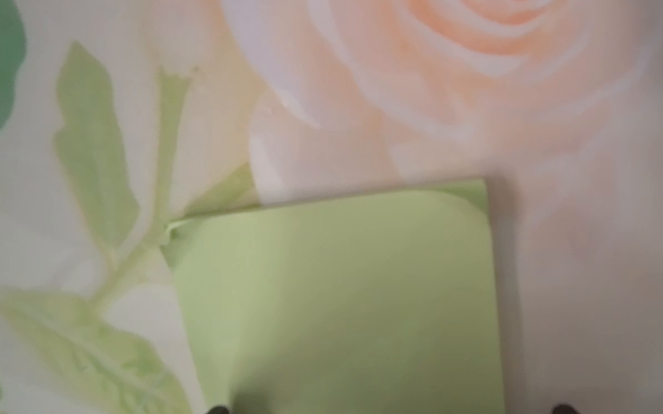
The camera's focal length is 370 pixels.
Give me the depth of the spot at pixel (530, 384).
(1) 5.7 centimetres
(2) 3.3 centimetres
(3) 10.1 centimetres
(3) 10.1 centimetres
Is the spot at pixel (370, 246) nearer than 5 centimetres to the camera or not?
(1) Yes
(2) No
(2) No
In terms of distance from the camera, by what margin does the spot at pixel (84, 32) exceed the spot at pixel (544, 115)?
2.1 centimetres
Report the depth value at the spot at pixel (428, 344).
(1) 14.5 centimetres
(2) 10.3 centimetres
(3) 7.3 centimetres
(2) 10.3 centimetres
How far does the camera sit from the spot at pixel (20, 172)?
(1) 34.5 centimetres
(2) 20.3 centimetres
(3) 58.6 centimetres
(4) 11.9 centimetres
(4) 11.9 centimetres
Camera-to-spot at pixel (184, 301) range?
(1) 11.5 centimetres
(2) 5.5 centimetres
(1) 11.5 centimetres
